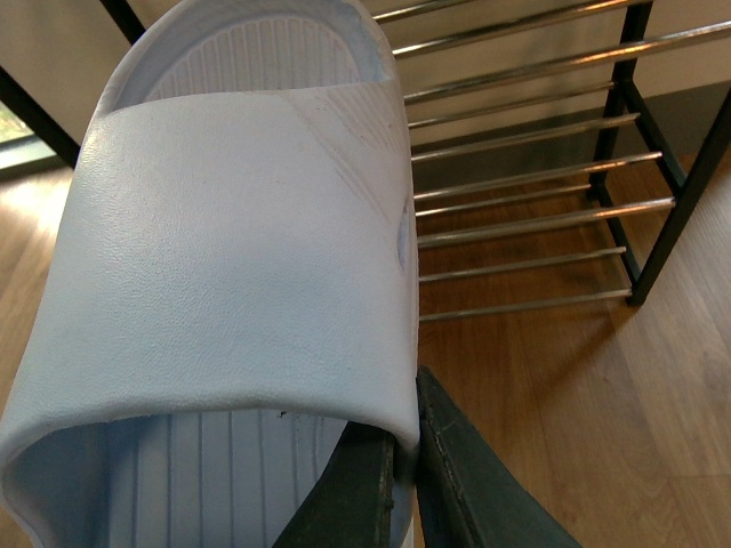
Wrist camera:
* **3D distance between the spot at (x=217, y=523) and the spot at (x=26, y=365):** 64 millimeters
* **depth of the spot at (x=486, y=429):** 506 millimeters
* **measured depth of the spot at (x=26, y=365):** 76 millimeters
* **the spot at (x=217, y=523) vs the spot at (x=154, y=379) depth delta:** 48 millimeters
